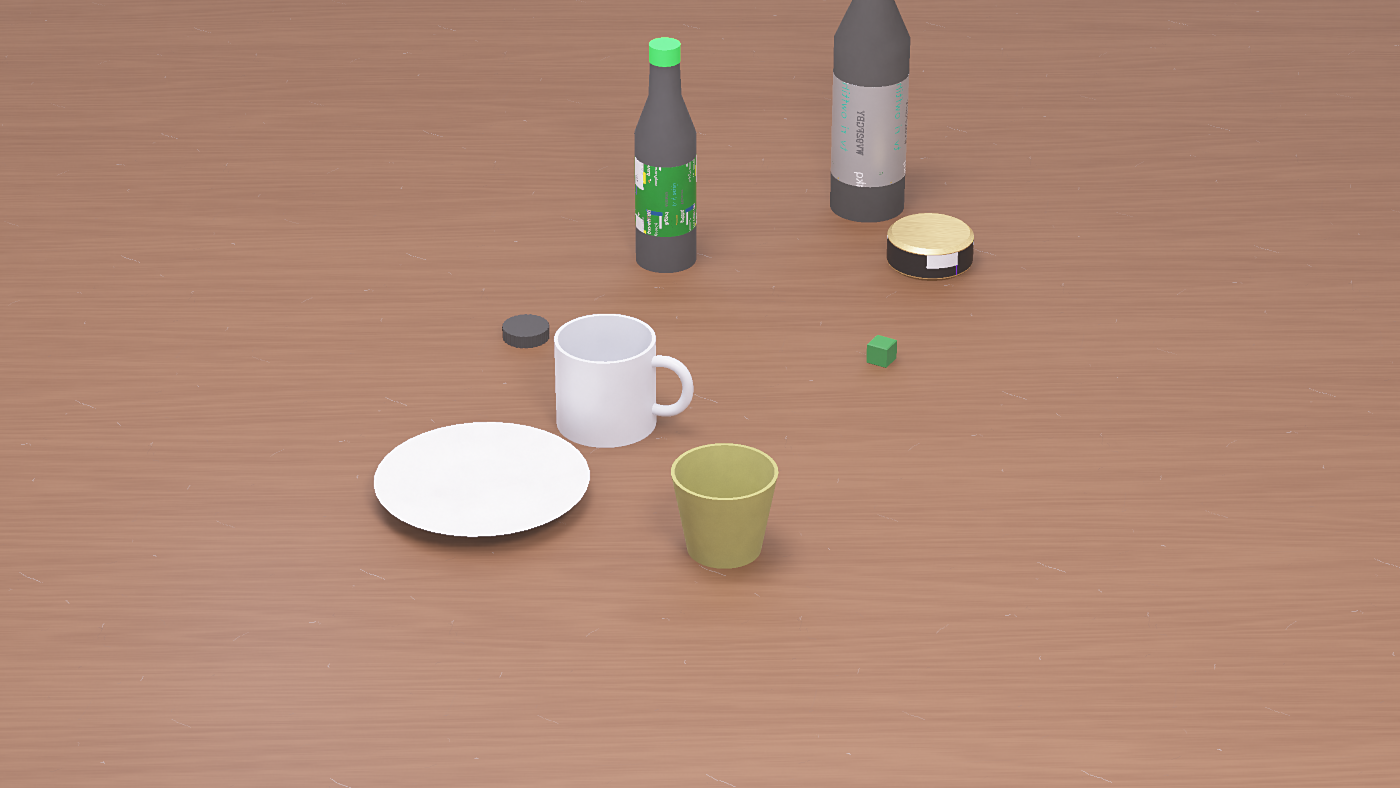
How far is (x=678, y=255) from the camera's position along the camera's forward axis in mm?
2931

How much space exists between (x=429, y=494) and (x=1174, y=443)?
661mm

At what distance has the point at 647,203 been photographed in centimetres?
290.6

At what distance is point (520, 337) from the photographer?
2803 mm

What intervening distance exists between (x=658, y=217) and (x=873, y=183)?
241mm

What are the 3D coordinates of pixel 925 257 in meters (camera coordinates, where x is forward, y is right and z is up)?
(2.908, 0.219, 0.133)

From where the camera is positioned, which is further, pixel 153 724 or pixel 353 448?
pixel 353 448

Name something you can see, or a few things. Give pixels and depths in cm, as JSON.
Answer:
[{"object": "bottle", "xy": [665, 168], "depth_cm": 288.0}, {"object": "can", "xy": [930, 246], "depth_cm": 291.1}]

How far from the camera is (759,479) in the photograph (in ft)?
8.230

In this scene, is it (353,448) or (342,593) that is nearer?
(342,593)

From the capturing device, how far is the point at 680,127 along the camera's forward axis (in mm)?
2870

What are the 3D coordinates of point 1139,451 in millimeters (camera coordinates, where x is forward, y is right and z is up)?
(2650, 389, -51)

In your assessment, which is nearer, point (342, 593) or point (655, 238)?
point (342, 593)

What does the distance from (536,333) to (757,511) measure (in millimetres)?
430

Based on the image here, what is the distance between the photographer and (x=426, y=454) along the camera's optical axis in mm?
2623

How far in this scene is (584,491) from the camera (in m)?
2.559

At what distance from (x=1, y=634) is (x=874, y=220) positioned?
40.72 inches

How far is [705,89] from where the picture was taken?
10.858ft
